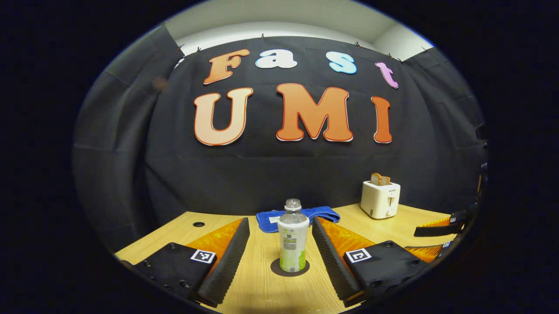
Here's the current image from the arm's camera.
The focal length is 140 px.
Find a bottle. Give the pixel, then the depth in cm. column 293, row 239, 19.2 centimetres
